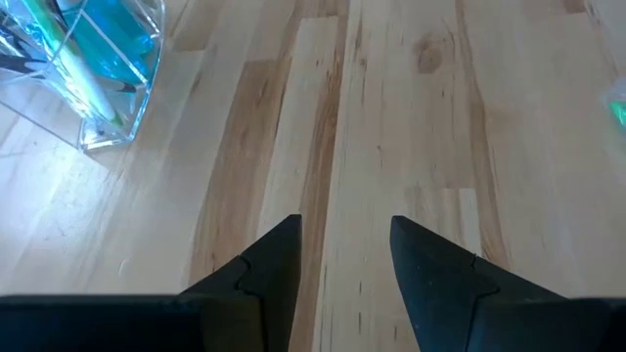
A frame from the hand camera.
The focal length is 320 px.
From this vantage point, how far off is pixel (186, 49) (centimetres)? About 30.2 centimetres from the camera.
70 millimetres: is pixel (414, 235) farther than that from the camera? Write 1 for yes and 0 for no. 1
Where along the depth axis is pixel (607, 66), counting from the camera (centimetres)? It's about 21.1 centimetres away.
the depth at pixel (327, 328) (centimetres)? The depth is 17.0 centimetres.
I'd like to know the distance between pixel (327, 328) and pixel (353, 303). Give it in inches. I get 0.8 inches.
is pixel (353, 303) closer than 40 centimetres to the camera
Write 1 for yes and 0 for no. 1
